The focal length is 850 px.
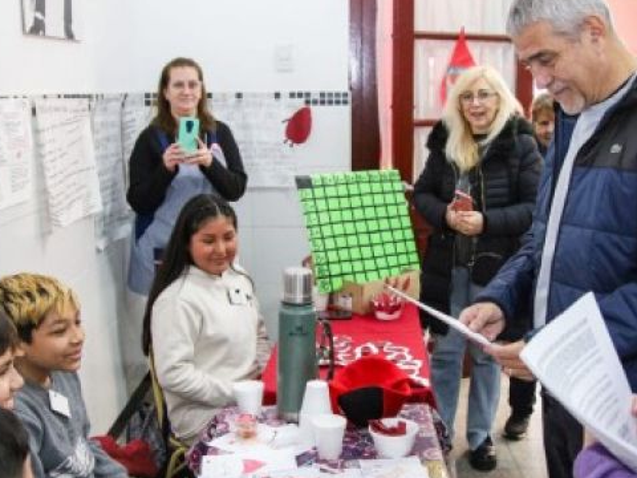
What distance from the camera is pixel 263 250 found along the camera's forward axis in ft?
14.8

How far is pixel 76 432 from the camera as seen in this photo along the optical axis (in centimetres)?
200

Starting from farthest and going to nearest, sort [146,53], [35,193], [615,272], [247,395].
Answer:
[146,53] → [35,193] → [247,395] → [615,272]

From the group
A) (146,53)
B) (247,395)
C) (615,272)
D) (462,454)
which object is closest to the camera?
(615,272)

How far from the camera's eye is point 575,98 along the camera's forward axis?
1.81m

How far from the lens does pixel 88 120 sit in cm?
345

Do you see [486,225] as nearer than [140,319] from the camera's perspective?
Yes

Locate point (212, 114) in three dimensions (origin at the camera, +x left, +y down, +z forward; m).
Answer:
(0.49, -0.58, 4.07)

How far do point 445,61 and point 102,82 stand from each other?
1617 mm

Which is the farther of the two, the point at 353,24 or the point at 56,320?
the point at 353,24

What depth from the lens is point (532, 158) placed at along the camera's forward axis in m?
3.36

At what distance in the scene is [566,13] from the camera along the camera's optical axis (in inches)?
67.5

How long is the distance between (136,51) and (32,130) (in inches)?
62.9

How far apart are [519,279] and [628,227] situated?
1.36ft

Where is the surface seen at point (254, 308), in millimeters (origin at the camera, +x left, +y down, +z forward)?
(215, 235, 2864)

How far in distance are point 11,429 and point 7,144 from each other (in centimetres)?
159

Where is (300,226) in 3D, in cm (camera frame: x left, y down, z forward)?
(9, -6, 449)

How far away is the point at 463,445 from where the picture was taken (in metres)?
3.68

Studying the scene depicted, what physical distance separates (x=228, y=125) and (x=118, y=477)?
254 cm

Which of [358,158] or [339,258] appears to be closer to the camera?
[339,258]

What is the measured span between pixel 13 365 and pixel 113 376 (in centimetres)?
203

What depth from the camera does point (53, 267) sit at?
3.04 metres

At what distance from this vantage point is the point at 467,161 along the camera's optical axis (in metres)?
3.39
